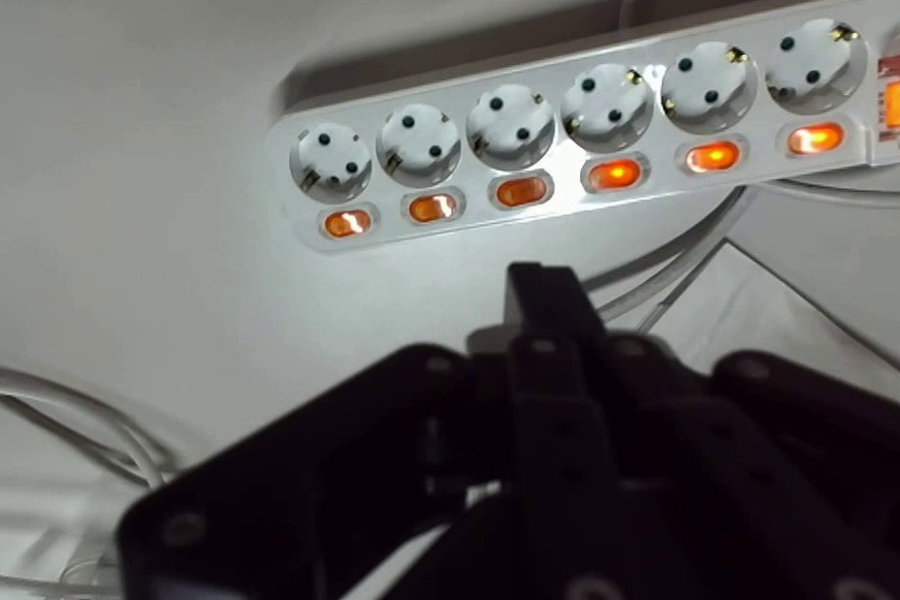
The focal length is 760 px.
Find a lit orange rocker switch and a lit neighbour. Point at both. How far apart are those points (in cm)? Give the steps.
Lit orange rocker switch: at (615, 174), depth ≈ 33.9 cm
Lit neighbour: at (713, 156), depth ≈ 33.1 cm
Gap in the image plane ≈ 4.1 cm
Depth gap = 33.9 - 33.1 = 0.8 cm
Distance = sqrt(gap in the image plane^2 + depth gap^2) = sqrt(4.1^2 + 0.8^2) = 4.2 cm
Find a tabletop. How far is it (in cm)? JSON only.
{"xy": [156, 124], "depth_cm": 39.0}
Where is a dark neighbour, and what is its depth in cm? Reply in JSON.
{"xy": [520, 190], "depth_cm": 34.7}
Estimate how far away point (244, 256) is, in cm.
41.5
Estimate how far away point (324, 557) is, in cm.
9.3
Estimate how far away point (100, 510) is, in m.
0.484
